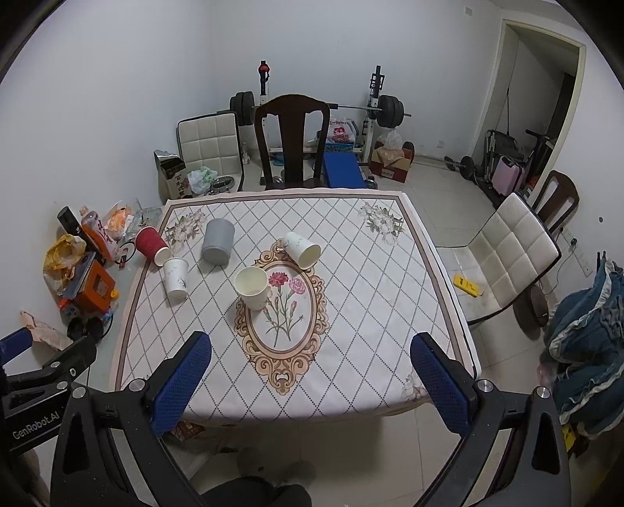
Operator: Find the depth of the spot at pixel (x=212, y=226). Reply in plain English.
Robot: Its depth is about 60.1 cm.
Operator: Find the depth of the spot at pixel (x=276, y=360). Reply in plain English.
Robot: Its depth is about 47.5 cm.
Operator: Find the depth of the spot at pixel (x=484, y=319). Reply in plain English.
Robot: Its depth is about 87.1 cm.
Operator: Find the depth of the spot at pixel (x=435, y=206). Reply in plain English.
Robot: Its depth is about 200.4 cm.
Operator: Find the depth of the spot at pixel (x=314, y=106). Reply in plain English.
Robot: Its depth is about 112.0 cm.
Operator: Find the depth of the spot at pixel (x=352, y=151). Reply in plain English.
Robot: Its depth is about 209.2 cm.
